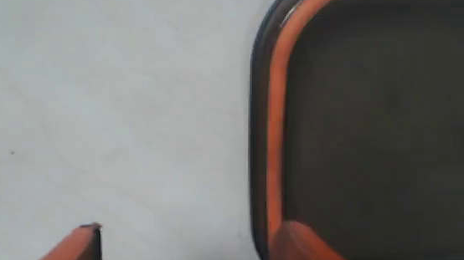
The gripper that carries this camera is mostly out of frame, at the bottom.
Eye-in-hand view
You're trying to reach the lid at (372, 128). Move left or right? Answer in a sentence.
With the gripper as reference, the lid at (372, 128) sits to the right.

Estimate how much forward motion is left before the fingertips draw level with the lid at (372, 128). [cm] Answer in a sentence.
Along the tool axis, the lid at (372, 128) sits beyond the tool tip by 6.7 centimeters.

